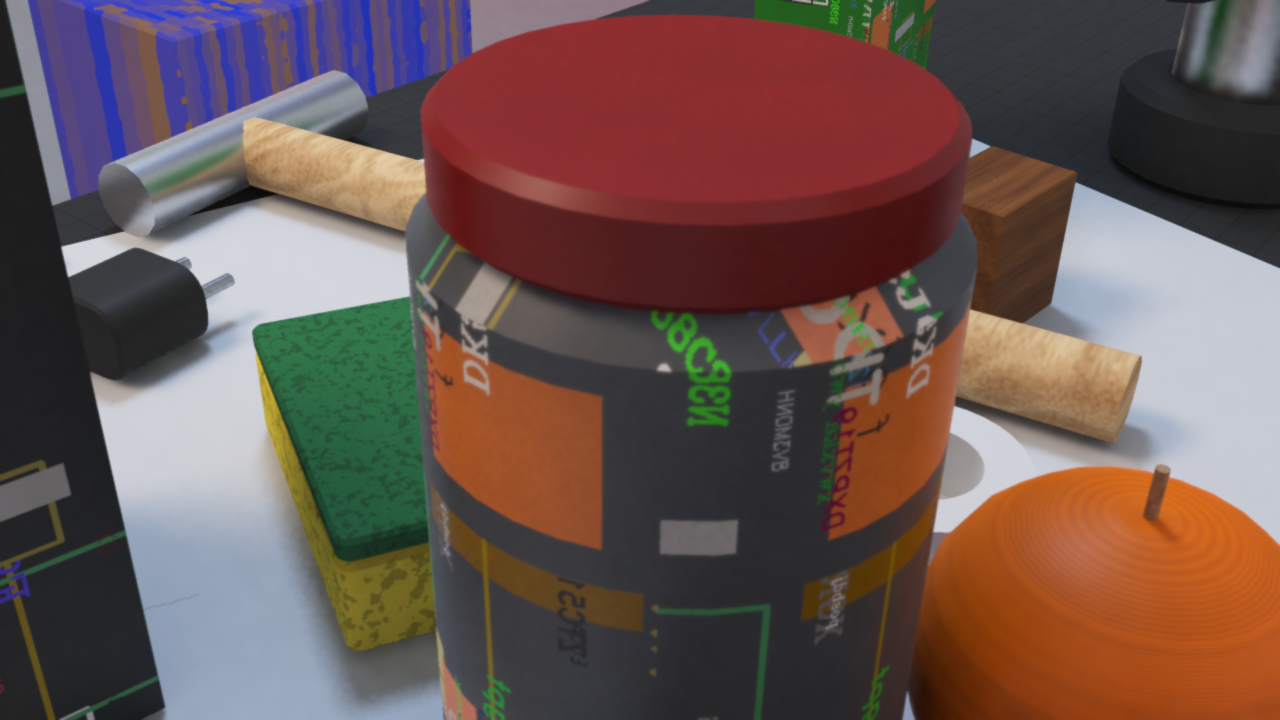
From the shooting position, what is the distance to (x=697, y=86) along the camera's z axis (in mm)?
191

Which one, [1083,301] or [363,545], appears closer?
[363,545]

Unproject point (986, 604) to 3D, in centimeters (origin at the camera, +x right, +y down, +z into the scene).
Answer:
(5.9, 4.1, 23.0)

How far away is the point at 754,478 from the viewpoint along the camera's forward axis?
0.173 metres

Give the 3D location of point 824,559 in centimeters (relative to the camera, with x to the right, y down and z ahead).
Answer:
(2.5, 2.7, 18.4)

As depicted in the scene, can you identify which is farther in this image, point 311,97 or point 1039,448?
point 311,97

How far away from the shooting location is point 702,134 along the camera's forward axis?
0.577 ft

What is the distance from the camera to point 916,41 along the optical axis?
50.4 cm

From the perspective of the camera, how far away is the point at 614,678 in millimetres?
192

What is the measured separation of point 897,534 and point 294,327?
8.18 inches

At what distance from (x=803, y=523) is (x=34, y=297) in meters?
0.135

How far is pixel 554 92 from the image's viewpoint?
0.617 feet

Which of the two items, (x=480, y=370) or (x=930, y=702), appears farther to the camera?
(x=930, y=702)

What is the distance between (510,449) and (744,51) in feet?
0.234

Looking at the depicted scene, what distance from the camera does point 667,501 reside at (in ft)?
0.572

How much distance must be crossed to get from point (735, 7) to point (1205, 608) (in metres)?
0.542

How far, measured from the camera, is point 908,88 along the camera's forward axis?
7.56 inches
